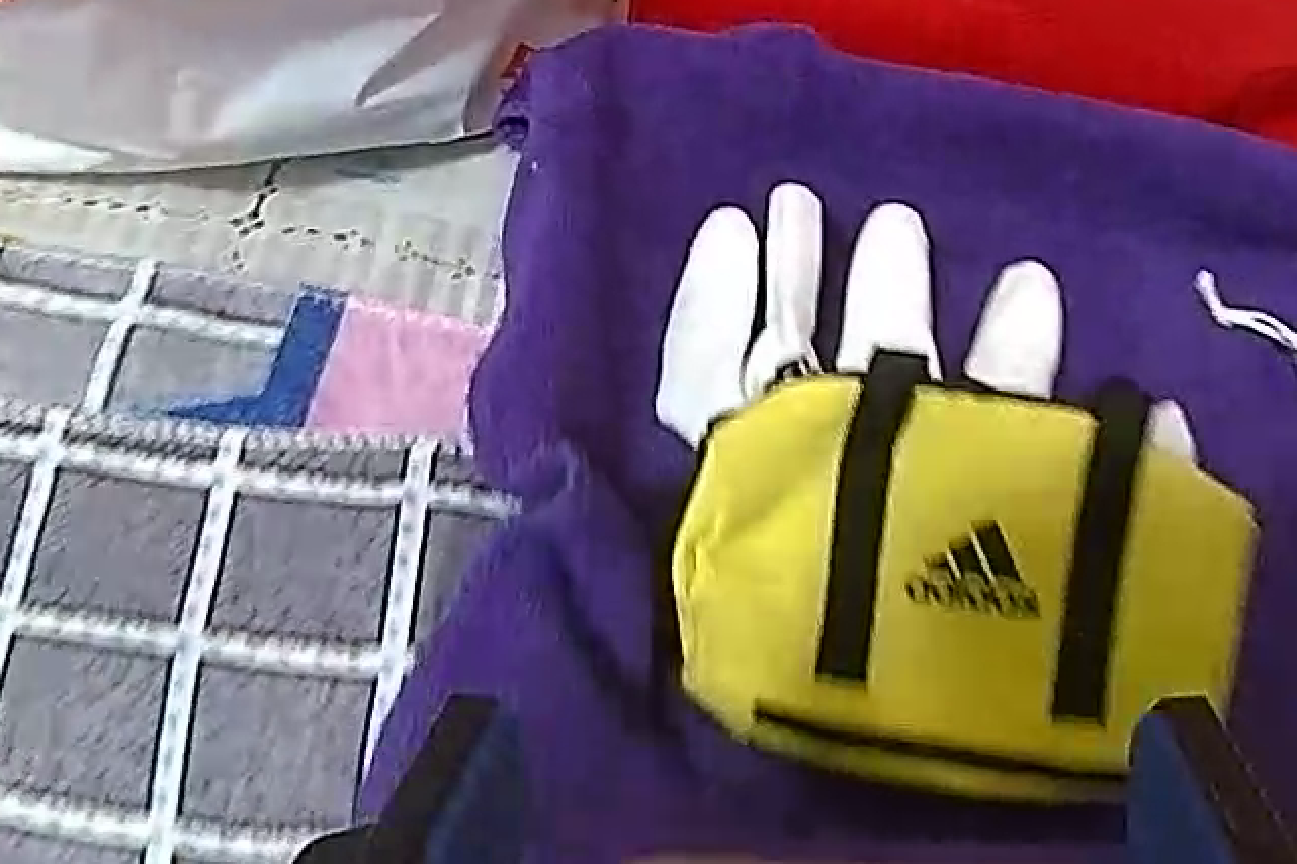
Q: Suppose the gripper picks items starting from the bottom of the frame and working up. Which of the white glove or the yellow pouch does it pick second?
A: the white glove
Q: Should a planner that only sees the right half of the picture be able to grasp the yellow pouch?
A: yes
